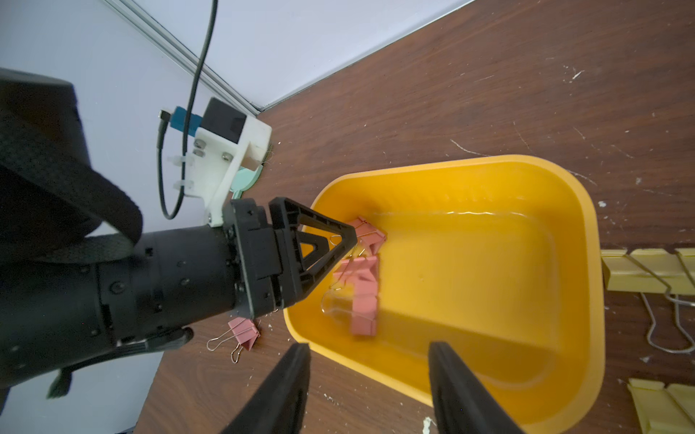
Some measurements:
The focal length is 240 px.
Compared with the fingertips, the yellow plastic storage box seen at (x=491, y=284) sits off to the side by 11.6 cm right.
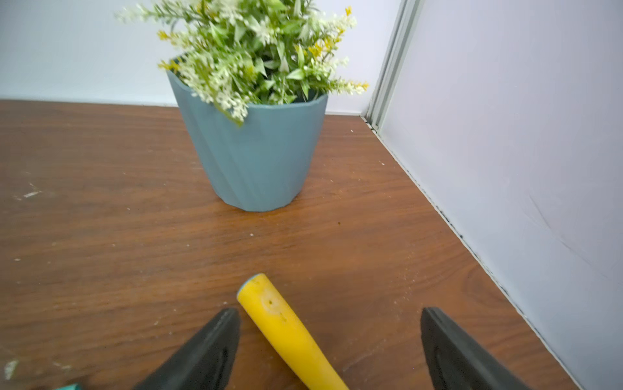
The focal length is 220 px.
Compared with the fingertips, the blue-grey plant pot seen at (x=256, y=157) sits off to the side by 5.6 cm left.
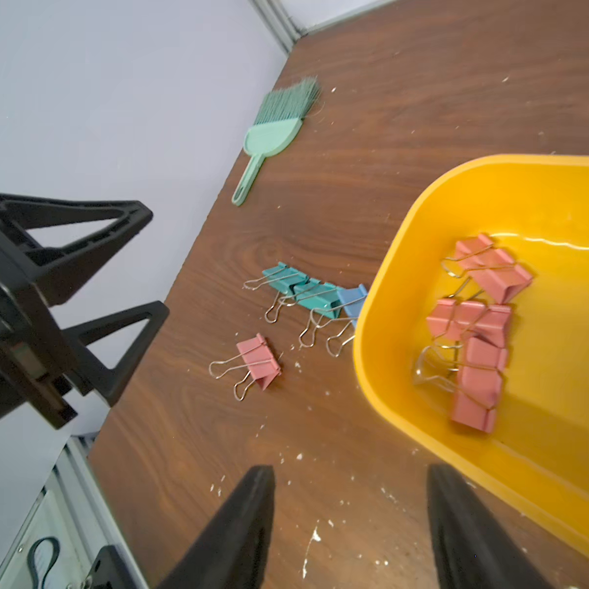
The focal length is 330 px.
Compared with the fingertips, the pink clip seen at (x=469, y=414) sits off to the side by 8.5 cm right.
